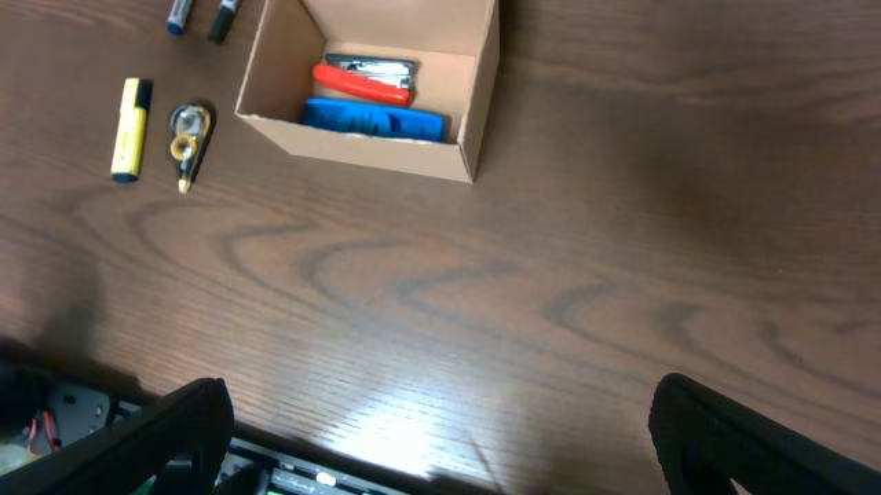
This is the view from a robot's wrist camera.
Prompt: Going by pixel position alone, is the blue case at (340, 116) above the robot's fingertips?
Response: yes

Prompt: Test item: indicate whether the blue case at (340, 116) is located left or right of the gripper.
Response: left

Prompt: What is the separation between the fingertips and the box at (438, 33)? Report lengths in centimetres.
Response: around 40 centimetres

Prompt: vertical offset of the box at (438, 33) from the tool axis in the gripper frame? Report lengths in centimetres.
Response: 8 centimetres up

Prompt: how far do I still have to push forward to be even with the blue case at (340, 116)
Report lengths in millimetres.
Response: around 364 millimetres

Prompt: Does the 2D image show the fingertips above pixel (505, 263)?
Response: no

